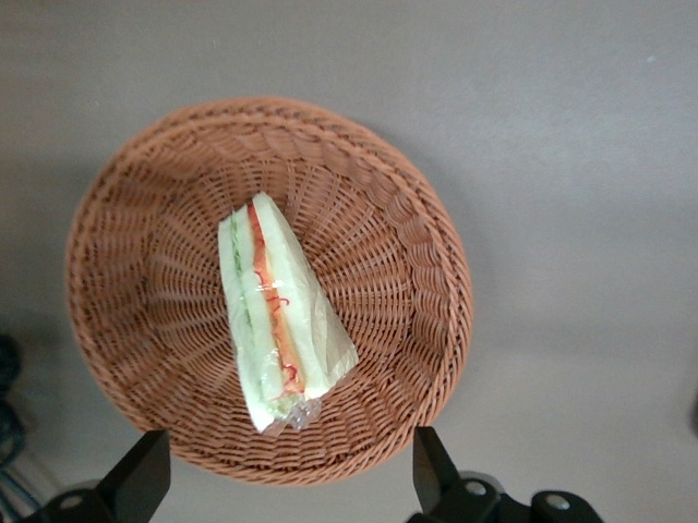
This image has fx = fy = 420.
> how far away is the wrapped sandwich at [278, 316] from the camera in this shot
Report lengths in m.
Roughly 0.271 m from the viewpoint.
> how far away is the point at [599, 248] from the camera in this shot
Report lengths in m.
Roughly 0.325 m from the viewpoint.
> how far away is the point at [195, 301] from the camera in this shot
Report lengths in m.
Roughly 0.343 m from the viewpoint.
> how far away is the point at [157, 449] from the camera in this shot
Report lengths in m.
Roughly 0.132 m from the viewpoint.
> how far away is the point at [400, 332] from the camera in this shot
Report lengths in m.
Roughly 0.338 m from the viewpoint.
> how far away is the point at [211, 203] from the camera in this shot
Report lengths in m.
Roughly 0.320 m from the viewpoint.
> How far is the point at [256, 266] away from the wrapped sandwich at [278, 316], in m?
They're about 0.036 m apart.
